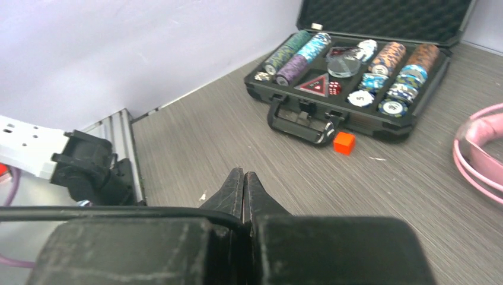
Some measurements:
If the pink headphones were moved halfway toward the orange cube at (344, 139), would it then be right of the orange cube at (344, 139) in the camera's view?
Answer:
yes
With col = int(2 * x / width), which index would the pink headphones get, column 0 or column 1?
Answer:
column 1
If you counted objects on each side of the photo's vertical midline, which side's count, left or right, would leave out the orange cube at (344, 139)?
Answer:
left
